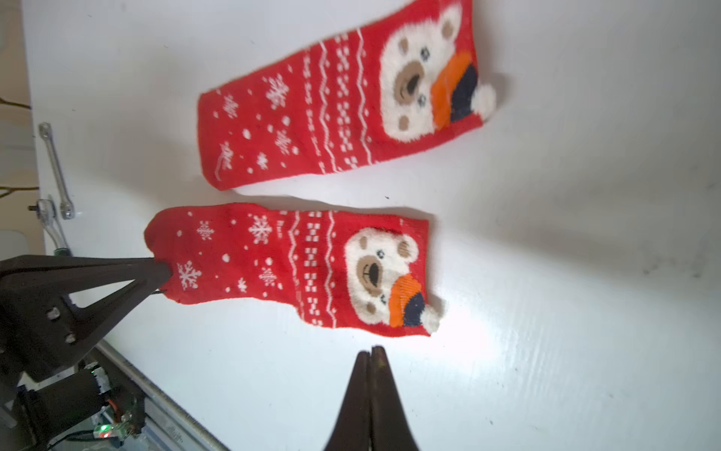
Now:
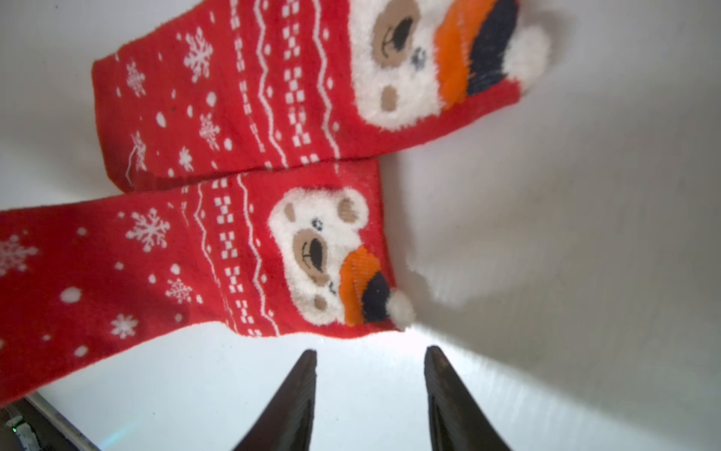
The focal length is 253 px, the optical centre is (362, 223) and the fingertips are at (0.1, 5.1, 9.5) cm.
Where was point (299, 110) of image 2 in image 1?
[346, 129]
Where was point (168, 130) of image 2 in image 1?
[251, 141]
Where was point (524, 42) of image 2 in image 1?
[482, 93]
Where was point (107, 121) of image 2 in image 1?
[205, 134]
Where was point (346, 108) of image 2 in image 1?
[376, 128]
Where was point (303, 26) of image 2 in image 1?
[351, 77]
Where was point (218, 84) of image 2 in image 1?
[291, 111]
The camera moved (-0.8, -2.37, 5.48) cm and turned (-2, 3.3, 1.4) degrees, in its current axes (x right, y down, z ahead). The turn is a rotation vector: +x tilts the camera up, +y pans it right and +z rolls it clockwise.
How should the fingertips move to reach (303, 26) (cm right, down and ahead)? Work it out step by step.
Same point in image 1: (351, 77)
Lens distortion: small, but non-square pixels can throw off triangulation
Depth by eye ≈ 9.6 cm
Right of the camera ≈ -2.3 cm
Down from the camera ≈ -7.0 cm
From the fingertips = (right, down, depth) - fingertips = (-2.3, -7.0, 9.6) - (0.1, 5.1, 9.5) = (-2.4, -12.1, 0.1) cm
Would the fingertips close on that exact spot? no
